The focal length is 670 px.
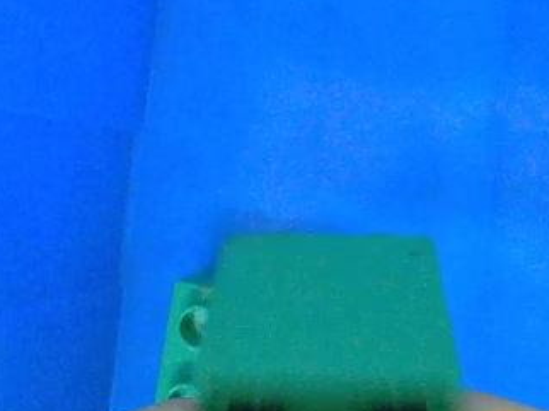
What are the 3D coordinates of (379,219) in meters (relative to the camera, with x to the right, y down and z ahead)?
(0.024, 0.003, 0.151)

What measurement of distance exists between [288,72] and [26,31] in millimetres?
61

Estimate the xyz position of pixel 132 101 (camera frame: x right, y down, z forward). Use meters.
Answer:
(-0.033, -0.024, 0.156)

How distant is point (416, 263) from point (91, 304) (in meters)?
0.08

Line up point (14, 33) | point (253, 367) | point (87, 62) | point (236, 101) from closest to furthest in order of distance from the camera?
point (253, 367) < point (14, 33) < point (87, 62) < point (236, 101)

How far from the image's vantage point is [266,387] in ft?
0.27

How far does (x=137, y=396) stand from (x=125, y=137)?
0.202ft

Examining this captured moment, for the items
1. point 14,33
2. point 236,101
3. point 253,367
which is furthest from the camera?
point 236,101

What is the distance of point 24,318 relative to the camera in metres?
0.12

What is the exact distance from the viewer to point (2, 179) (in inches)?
4.48

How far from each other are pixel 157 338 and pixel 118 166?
42 millimetres

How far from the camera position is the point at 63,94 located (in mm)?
129

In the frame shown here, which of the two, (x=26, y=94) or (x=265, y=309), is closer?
(x=265, y=309)

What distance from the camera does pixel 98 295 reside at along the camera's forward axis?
0.15 meters

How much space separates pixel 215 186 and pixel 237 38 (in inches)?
1.40

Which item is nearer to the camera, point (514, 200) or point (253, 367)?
point (253, 367)

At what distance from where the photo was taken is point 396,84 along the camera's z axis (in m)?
0.15

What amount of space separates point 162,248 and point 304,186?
0.04m

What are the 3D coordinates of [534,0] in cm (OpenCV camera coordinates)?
(5.8, -4.6, 14.4)

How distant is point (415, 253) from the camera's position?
0.331 ft

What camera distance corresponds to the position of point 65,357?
5.58 inches

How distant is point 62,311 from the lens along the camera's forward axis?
0.455 feet

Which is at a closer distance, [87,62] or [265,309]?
[265,309]
